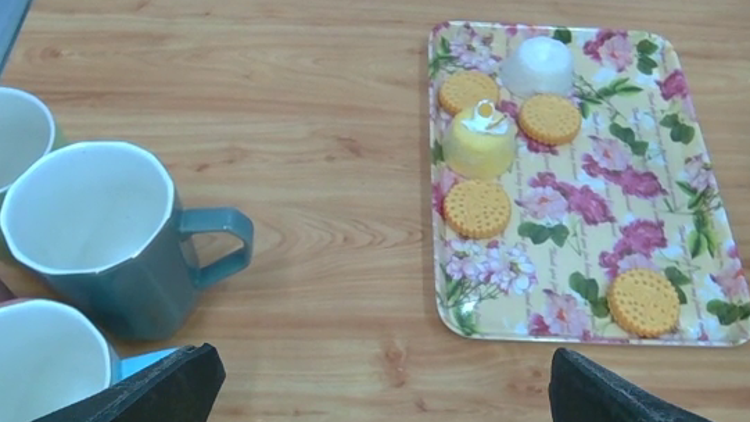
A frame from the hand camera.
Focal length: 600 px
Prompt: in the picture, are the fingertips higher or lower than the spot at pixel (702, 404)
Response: In the picture, the fingertips appear higher than the spot at pixel (702, 404).

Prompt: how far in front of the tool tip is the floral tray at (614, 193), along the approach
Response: Looks like 25.9 cm.

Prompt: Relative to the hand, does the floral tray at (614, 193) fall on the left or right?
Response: Right, judging by the image.

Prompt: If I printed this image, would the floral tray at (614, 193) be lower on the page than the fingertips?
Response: No.

